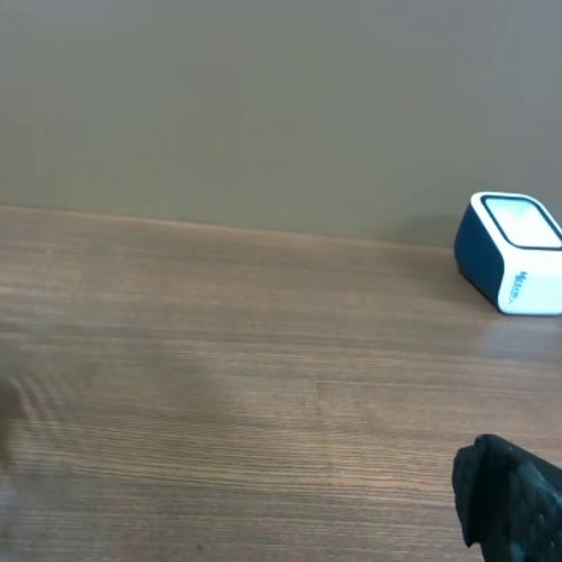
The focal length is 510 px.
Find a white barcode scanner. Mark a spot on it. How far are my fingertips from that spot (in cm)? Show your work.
Where the fingertips would meet: pixel (223, 462), depth ≈ 9.5 cm
White barcode scanner: pixel (519, 259), depth ≈ 48.6 cm
Forward = object depth - fingertip depth = 48.6 - 9.5 = 39.1 cm
Right of the fingertips ≈ 28.2 cm
Down from the fingertips ≈ -5.6 cm
Straight-line distance = sqrt(forward^2 + right^2 + down^2) = sqrt(39.1^2 + 28.2^2 + (-5.6)^2) = 48.5 cm
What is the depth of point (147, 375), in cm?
37.4
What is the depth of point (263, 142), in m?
0.58
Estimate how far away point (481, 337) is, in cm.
46.6
